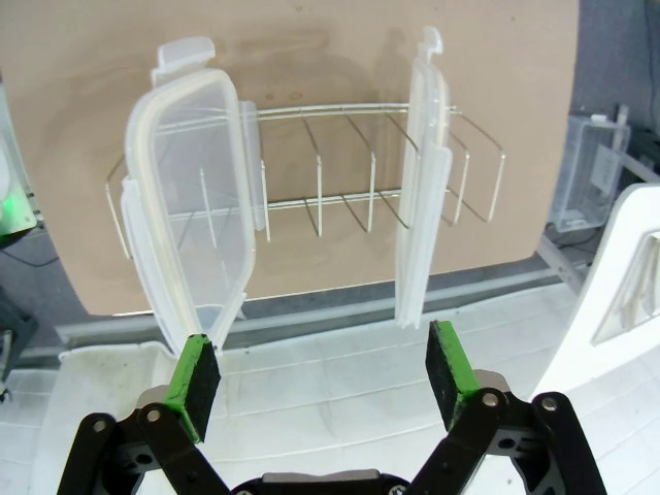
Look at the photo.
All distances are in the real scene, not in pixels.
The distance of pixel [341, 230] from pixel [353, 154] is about eight centimetres.
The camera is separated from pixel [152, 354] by one hundred forty-nine centimetres.
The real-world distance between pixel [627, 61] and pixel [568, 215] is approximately eighty-three centimetres.
